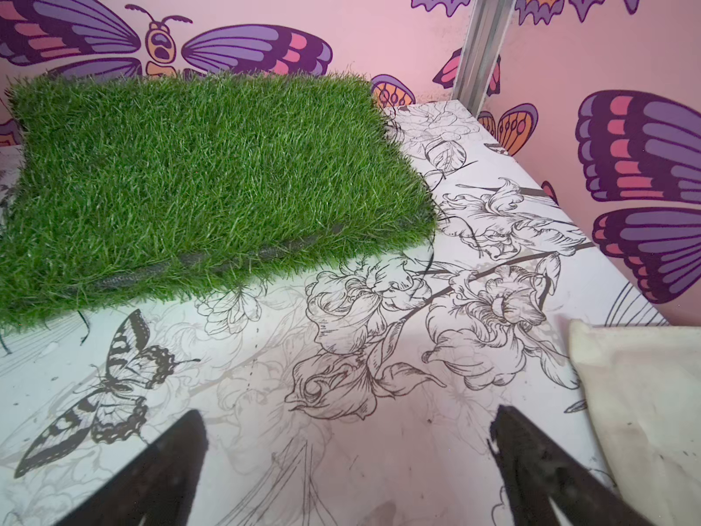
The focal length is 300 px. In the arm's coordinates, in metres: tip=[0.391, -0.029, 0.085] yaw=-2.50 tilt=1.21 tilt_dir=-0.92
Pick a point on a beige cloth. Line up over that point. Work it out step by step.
Beige cloth: at (679, 386)
Going straight down, the gripper lands at: (351, 474)
Offset right in the image ≈ 0.191 m
Offset up in the image ≈ 0.041 m
Image right, in the arm's axes = (cos(yaw), sin(yaw)) = (cos(-2.50), sin(-2.50)) = (-0.801, -0.598)
Image up, in the arm's axes = (-sin(yaw), cos(yaw)) = (0.598, -0.801)
Move = offset right · image right + offset up · image up = 0.191 · (-0.801, -0.598) + 0.041 · (0.598, -0.801) = (-0.128, -0.147) m
Target = tip + move = (0.391, -0.029) + (-0.128, -0.147) = (0.263, -0.176) m
Length of the move = √((-0.128)² + (-0.147)²) = 0.195 m
Lined up already (within 0.02 m)? 0.195 ≥ 0.02, so no
